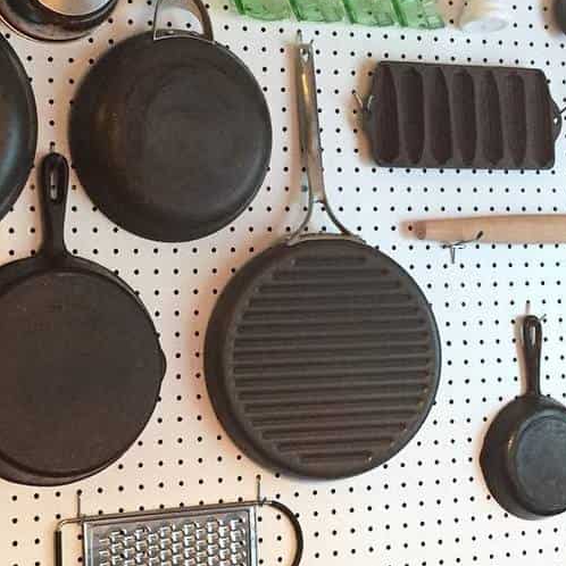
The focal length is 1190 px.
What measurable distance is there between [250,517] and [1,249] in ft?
1.44

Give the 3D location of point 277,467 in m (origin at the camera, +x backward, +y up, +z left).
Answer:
(-1.45, -0.22, 0.01)

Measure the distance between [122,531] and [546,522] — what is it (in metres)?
0.59

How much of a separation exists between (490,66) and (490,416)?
0.47 meters

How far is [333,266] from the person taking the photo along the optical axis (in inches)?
58.6

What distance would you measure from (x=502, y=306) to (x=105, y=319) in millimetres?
565

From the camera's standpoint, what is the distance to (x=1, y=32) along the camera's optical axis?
1345 mm

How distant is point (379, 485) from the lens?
1541mm

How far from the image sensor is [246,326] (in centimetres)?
144

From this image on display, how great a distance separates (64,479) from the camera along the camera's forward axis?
1.34 metres

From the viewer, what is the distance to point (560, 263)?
1.67 m

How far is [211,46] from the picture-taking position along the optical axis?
4.73ft

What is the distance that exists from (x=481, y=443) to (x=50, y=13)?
2.58 feet

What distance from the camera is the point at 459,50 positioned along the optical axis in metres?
1.61

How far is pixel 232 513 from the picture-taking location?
144 cm

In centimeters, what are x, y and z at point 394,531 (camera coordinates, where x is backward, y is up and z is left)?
(-155, -31, -14)

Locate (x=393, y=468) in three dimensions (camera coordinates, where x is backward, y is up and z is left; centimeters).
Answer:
(-155, -24, -14)

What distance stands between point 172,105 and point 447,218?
1.36ft
